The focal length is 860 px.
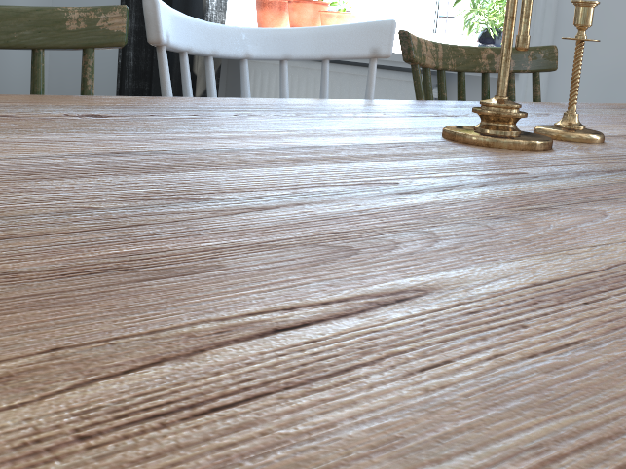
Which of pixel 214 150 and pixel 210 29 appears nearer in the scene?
pixel 214 150

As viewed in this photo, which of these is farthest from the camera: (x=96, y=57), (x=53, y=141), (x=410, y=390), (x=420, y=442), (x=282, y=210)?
(x=96, y=57)

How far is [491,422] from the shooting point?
0.23 m

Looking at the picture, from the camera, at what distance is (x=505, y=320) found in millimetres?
316

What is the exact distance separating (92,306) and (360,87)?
9.26 feet

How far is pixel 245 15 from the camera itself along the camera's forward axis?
12.3 ft

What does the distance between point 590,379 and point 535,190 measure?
0.37m

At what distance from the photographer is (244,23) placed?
377 cm

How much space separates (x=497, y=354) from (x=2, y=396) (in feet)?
0.49

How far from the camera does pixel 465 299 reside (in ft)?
1.11

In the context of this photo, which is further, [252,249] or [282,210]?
[282,210]

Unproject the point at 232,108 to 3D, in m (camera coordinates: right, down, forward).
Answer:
(-0.09, -0.15, 0.98)

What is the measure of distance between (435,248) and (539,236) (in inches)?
3.1

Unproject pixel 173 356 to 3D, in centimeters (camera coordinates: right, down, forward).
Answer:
(-4, 4, 25)

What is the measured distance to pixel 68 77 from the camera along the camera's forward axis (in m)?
4.63

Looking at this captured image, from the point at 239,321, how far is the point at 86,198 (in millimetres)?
200

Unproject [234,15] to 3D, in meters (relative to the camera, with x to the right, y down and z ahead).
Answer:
(-0.35, -0.97, 3.72)

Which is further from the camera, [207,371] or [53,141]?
[53,141]

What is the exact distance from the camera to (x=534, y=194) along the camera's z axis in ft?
1.98

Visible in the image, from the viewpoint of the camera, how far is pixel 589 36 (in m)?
2.37

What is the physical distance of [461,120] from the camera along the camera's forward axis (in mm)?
1114

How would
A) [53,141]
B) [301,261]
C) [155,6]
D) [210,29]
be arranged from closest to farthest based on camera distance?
[301,261]
[53,141]
[155,6]
[210,29]
